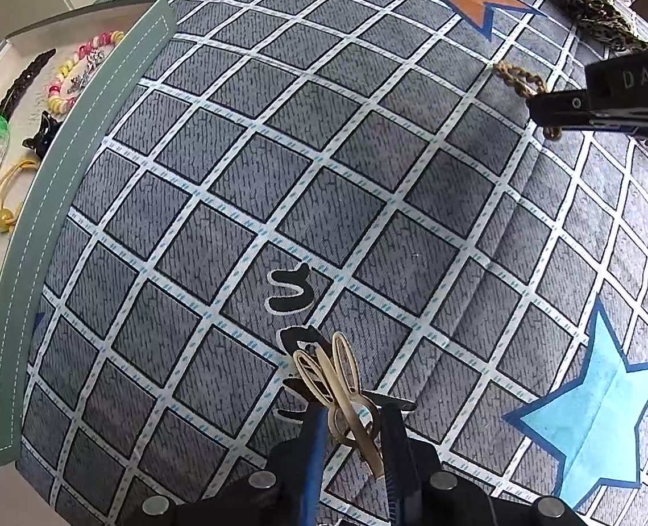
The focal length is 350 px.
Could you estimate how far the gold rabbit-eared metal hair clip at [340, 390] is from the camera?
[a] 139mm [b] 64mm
a
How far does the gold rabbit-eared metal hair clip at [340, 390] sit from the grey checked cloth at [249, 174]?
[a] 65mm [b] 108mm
b
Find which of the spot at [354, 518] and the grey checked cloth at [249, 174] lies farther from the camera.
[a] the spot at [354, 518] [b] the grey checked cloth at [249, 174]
b
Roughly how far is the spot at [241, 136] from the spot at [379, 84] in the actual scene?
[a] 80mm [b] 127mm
a
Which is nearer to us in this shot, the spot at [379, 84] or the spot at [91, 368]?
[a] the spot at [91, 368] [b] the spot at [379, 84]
a
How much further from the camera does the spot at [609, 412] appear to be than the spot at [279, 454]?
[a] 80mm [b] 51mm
b
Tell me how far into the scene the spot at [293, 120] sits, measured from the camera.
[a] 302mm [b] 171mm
b
